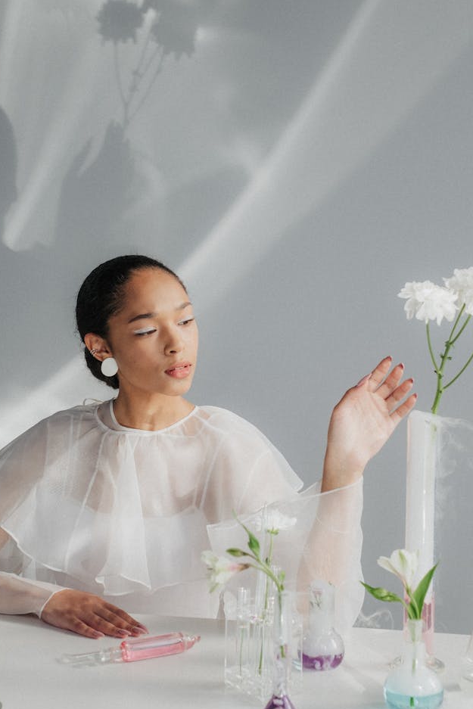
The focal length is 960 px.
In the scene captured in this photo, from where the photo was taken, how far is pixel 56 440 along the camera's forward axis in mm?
2195

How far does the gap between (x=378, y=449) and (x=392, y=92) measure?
1479 mm

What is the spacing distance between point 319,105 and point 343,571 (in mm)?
1622

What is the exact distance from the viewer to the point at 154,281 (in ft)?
7.08

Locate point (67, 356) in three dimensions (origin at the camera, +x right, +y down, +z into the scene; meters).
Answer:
(-0.53, 0.00, 3.04)

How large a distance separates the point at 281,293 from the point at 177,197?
0.45 m

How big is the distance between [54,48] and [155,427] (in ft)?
4.83

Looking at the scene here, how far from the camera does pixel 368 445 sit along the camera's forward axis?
1637 millimetres

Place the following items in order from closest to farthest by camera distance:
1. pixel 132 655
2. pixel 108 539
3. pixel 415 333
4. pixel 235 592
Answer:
pixel 132 655
pixel 235 592
pixel 108 539
pixel 415 333

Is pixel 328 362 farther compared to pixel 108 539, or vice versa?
pixel 328 362

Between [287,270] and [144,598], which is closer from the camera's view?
[144,598]

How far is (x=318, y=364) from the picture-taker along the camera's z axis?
9.32 feet

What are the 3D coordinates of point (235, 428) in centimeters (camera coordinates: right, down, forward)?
(0, 17, 216)

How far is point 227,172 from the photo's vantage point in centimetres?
292

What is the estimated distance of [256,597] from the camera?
1380 millimetres

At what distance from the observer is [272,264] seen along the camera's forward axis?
2875 mm

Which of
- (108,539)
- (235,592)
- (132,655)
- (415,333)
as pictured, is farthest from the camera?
(415,333)

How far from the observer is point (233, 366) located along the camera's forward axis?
291cm

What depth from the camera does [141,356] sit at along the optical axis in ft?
6.95

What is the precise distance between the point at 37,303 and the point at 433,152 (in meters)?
1.30

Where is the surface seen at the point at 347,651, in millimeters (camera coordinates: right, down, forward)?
(170, 453, 1479)

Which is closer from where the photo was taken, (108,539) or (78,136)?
(108,539)

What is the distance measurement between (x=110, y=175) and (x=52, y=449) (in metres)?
1.12
